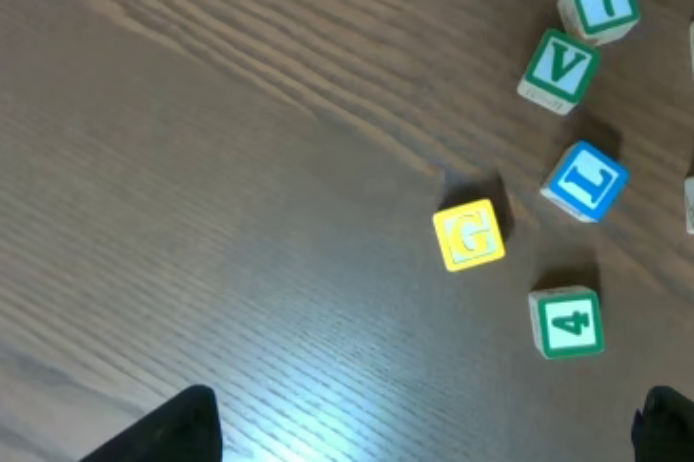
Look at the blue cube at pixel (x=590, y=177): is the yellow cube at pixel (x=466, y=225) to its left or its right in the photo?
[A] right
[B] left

[B] left

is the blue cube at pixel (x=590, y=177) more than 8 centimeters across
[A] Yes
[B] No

[B] No

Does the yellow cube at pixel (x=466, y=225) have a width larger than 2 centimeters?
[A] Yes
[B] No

[A] Yes

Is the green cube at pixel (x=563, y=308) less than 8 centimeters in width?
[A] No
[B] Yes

[B] Yes

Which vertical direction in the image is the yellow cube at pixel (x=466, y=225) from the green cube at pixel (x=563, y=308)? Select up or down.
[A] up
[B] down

[A] up

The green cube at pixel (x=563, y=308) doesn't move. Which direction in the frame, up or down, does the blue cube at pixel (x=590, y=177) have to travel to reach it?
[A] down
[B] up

[A] down

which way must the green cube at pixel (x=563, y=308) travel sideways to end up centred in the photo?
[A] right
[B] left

[B] left

